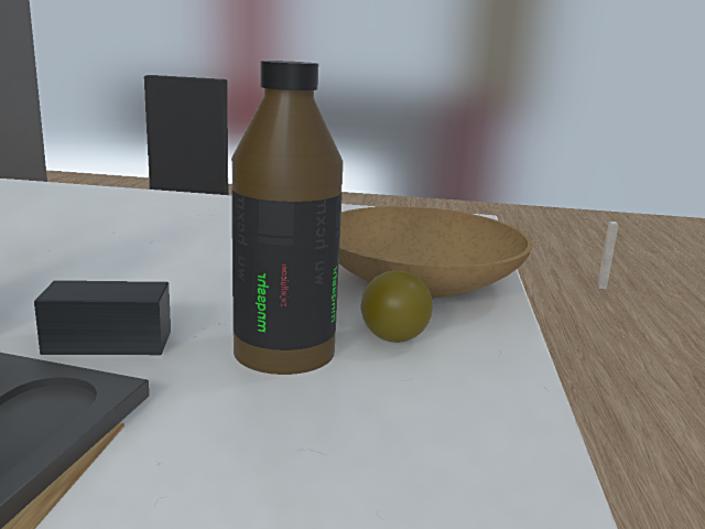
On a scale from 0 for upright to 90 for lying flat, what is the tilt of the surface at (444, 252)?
59 degrees.

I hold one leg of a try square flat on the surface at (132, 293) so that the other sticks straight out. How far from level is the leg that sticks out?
90 degrees.

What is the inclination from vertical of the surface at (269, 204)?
1 degree.

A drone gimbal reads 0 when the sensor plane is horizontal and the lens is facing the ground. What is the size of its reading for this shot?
71 degrees.

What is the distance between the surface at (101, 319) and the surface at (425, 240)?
28.8 cm.

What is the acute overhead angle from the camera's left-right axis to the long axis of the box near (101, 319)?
5 degrees.

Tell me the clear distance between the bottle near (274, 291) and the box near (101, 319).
4.0 cm.

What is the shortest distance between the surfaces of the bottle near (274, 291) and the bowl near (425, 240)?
4.7 cm.

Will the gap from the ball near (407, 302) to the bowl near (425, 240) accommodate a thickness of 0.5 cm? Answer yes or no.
Yes.

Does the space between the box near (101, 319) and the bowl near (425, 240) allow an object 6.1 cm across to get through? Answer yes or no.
Yes.

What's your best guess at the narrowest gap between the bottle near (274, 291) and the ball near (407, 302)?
1.9 cm.

